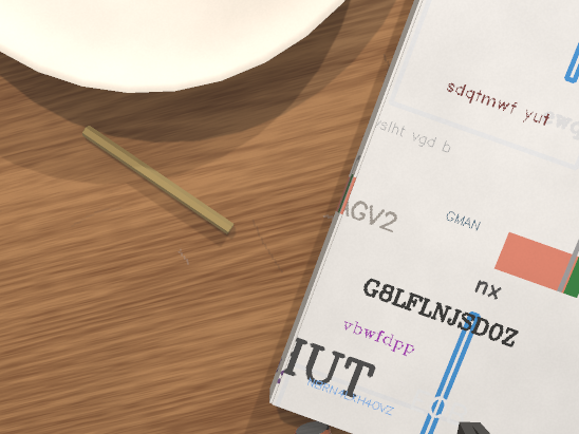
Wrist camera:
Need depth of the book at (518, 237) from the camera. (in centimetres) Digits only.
22.3
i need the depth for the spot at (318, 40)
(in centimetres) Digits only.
23.2
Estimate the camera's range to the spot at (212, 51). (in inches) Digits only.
8.4
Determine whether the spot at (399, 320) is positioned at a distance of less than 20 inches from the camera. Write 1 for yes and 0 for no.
1
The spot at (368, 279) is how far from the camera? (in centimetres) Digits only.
22.2
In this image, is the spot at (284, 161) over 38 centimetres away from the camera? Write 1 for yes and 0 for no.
0
